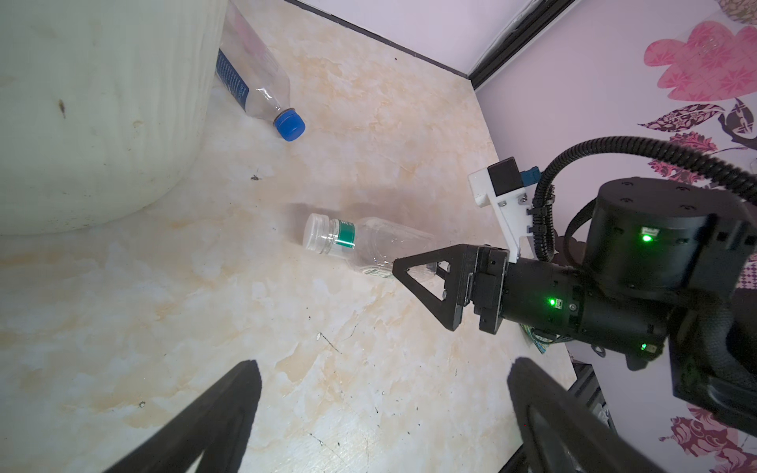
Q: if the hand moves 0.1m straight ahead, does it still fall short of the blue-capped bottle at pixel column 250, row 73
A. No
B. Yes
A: B
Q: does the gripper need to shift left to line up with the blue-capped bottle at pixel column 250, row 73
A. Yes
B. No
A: A
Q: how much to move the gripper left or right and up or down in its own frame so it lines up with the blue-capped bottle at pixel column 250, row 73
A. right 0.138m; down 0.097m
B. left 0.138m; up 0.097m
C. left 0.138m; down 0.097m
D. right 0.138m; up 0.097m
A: B
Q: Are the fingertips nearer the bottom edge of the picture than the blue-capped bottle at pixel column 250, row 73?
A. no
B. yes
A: B
